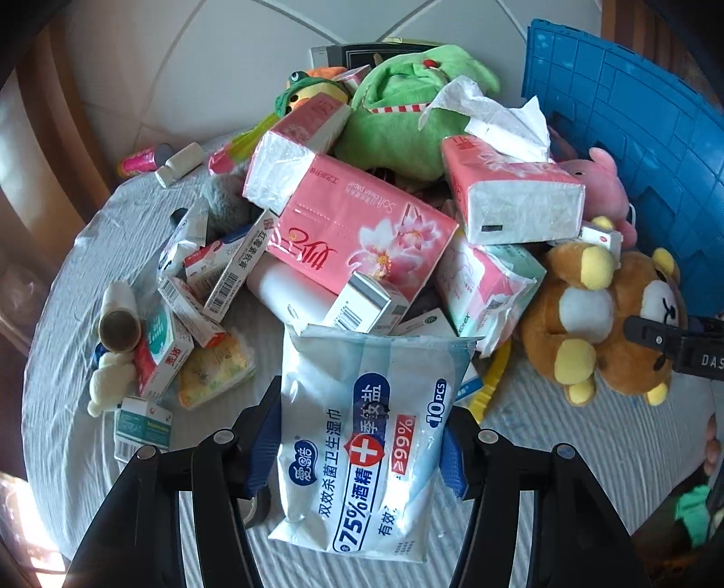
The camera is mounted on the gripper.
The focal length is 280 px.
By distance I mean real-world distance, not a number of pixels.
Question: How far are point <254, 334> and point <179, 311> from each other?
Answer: 2.7 inches

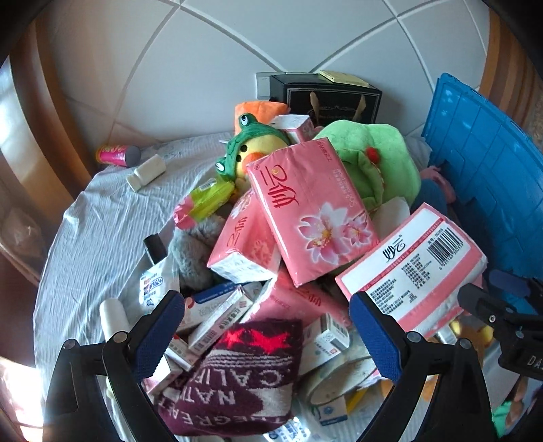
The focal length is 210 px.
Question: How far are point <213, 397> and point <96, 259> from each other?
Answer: 15.1 inches

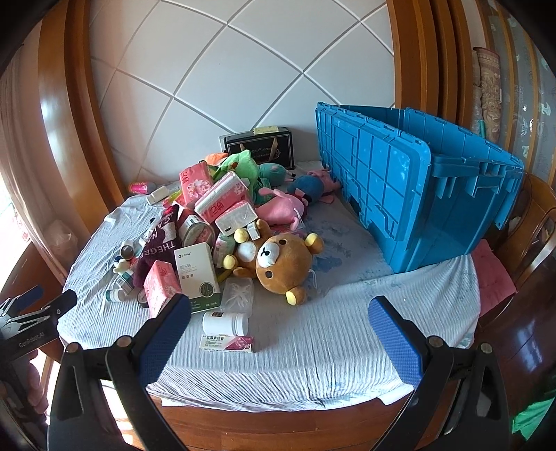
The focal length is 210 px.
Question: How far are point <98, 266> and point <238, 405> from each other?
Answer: 25.7 inches

